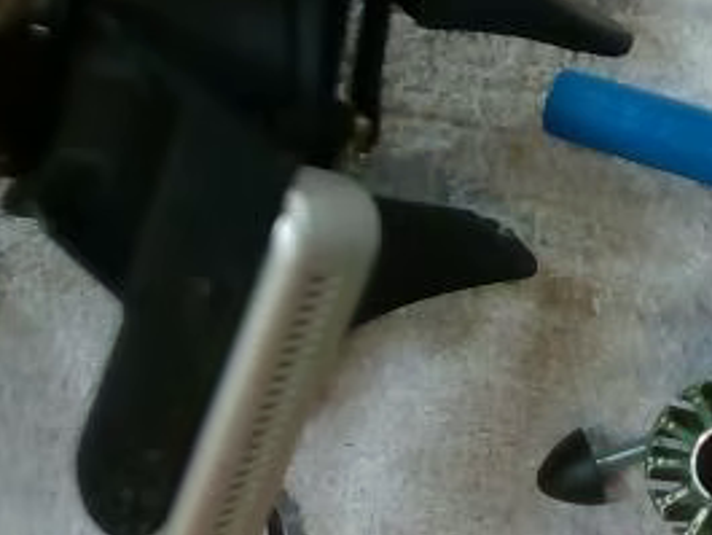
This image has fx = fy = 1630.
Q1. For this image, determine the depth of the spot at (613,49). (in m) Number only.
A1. 0.394

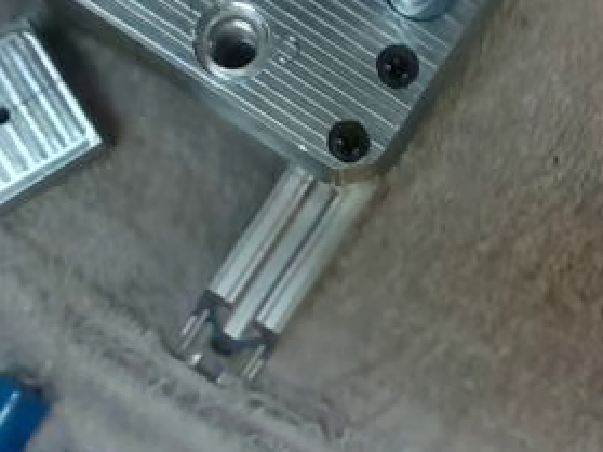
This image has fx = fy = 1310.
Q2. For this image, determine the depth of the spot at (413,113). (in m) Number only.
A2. 0.324

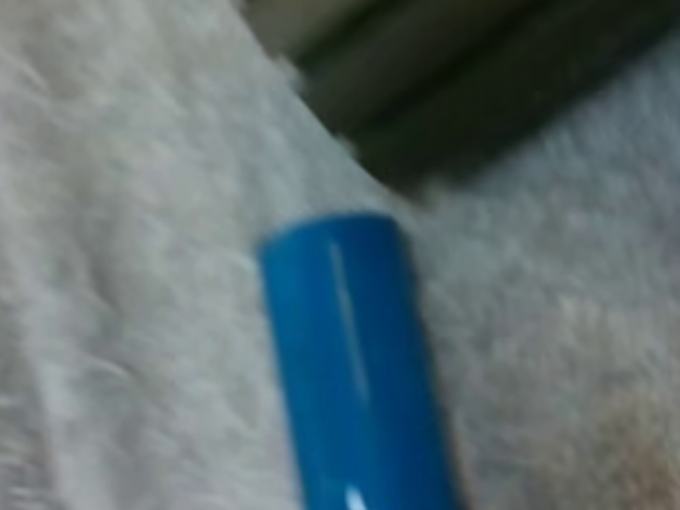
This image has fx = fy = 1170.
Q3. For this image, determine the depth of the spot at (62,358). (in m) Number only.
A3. 0.167

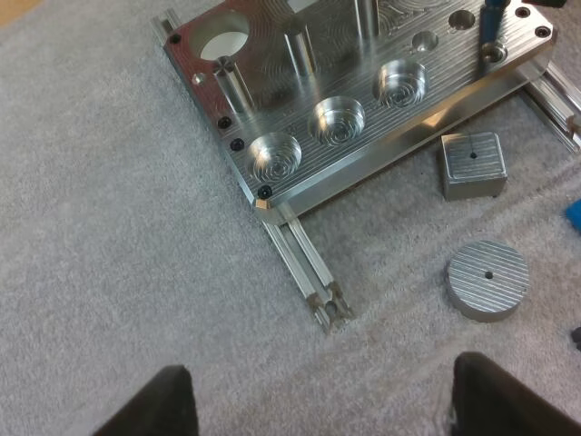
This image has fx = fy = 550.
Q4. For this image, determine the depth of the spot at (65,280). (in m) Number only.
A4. 0.453

